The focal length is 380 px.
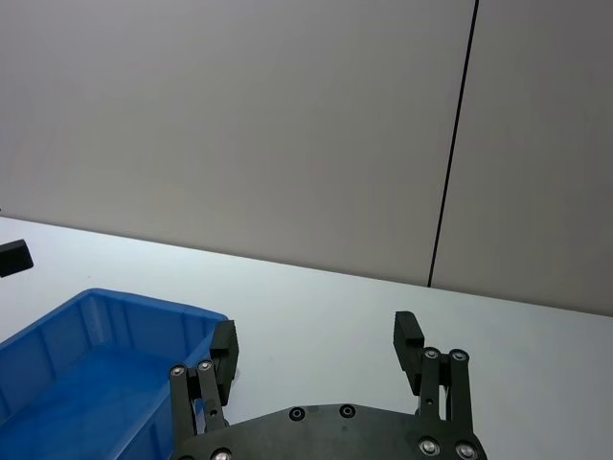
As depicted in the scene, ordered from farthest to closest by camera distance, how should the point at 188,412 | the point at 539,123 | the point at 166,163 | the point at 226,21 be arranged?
the point at 166,163 > the point at 226,21 > the point at 539,123 > the point at 188,412

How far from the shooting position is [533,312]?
1.723 feet

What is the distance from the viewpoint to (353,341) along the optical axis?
0.460 meters

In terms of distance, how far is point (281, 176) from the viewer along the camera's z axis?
23.42 inches

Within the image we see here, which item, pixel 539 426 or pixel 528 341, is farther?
pixel 528 341

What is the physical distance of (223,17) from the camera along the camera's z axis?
53.1cm

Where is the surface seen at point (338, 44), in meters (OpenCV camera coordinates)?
(0.045, -0.249, 0.502)

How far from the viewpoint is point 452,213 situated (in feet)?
1.769

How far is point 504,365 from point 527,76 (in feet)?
1.130

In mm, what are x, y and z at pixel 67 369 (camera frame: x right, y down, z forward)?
(-250, 146, 393)

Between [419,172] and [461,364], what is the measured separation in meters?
0.428

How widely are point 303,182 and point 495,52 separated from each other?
30.5 centimetres

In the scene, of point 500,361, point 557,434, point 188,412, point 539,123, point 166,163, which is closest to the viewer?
point 188,412

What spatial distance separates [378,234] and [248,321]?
238 millimetres

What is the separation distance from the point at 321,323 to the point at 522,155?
1.114 feet

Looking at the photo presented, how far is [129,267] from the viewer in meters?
0.613

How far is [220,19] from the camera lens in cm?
53.3

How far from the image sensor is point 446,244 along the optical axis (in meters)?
0.559

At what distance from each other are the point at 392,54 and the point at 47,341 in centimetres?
51.4

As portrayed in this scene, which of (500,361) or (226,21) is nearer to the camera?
(500,361)

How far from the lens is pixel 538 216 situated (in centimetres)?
50.5

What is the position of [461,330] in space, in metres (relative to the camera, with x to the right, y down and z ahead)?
(0.202, 0.129, 0.485)

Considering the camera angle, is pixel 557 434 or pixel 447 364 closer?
pixel 447 364
